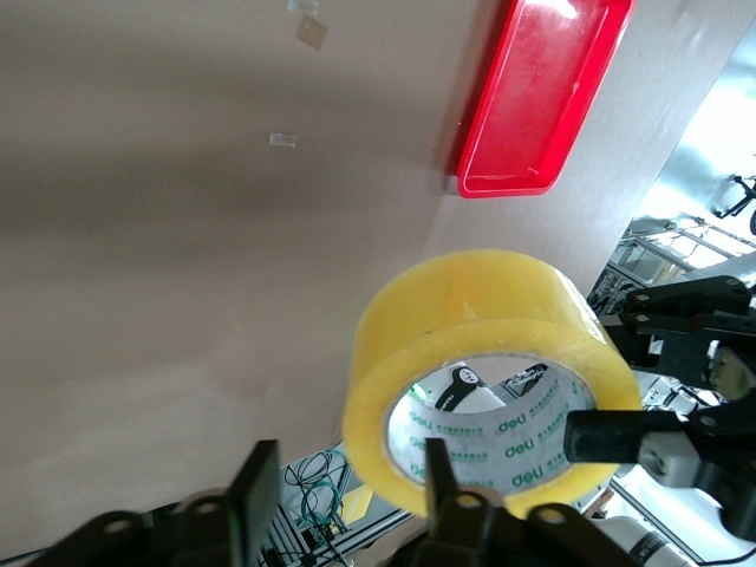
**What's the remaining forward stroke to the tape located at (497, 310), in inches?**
2.2 in

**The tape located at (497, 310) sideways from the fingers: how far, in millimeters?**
65 mm right

